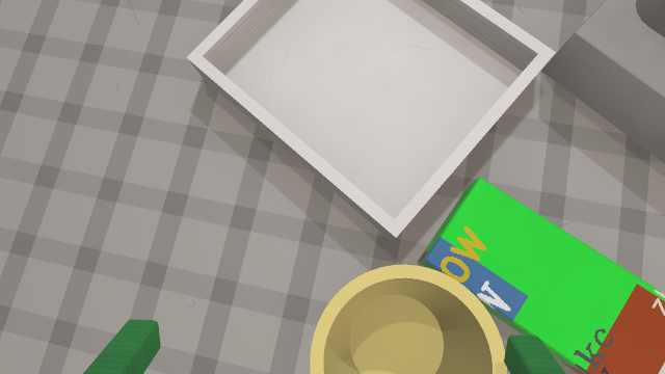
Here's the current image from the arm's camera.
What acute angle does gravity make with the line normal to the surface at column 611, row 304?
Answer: ~0 deg
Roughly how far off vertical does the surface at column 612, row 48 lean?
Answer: ~90 deg
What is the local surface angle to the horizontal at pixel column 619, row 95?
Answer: ~90 deg
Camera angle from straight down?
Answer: ~13 deg
